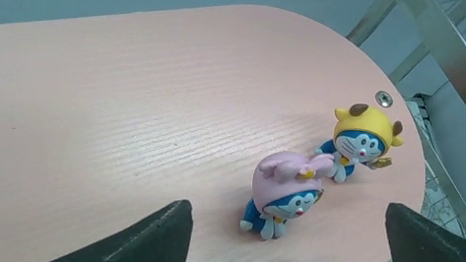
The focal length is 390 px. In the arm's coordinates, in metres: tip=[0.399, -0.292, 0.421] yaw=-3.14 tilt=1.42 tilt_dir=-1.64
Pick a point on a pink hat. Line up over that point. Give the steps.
Pink hat: pixel (283, 174)
Where the gripper would land: (282, 216)
Error right in the image ≈ -0.006 m
Error up in the image ≈ 0.011 m
Image right, in the arm's axes = (cos(yaw), sin(yaw)) = (cos(-3.14), sin(-3.14)) = (-1.000, -0.002)
Image up, in the arm's axes = (-sin(yaw), cos(yaw)) = (0.002, -1.000)
Move = error right × image right + error up × image up = -0.006 × (-1.000, -0.002) + 0.011 × (0.002, -1.000) = (0.006, -0.011) m
Target = tip + move = (0.399, -0.292) + (0.006, -0.011) = (0.405, -0.303) m
Length of the move = √(0.006² + (-0.011)²) = 0.013 m
Lined up already (within 0.02 m)? 0.013 < 0.02, so yes
